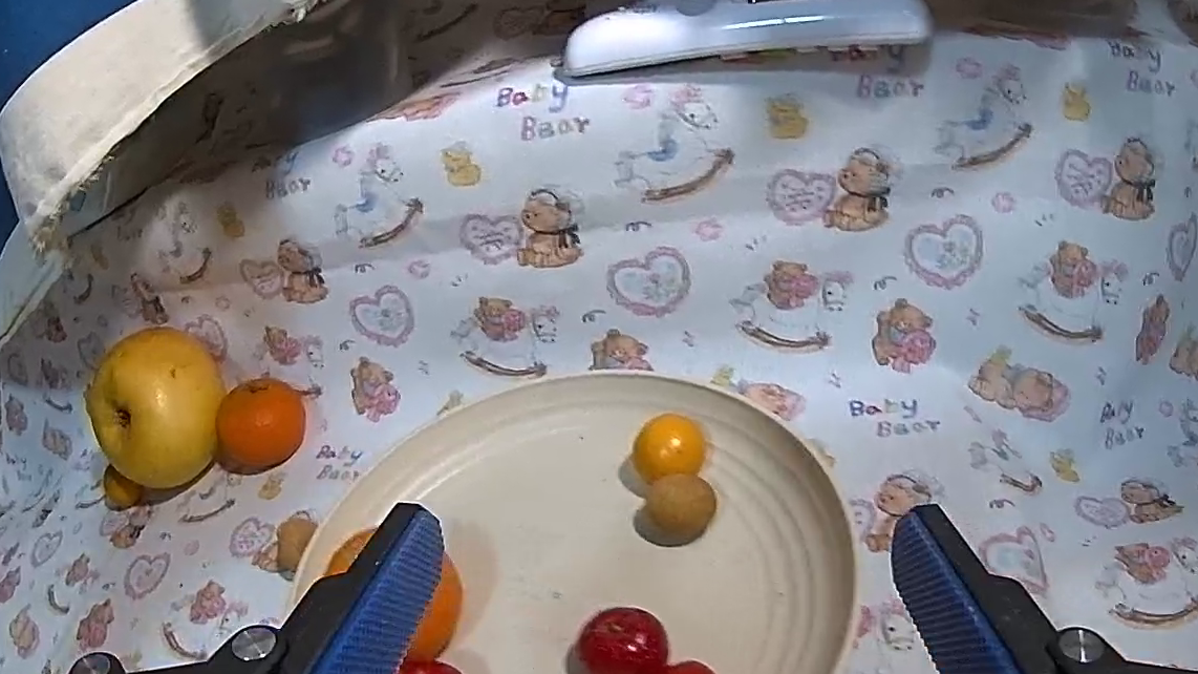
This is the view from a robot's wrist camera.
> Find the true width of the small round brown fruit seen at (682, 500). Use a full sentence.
A grasp on the small round brown fruit seen at (682, 500) requires a jaw opening of about 2.4cm.
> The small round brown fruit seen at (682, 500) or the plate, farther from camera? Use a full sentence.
Looking at the small round brown fruit seen at (682, 500) and the plate, the one further back is the plate.
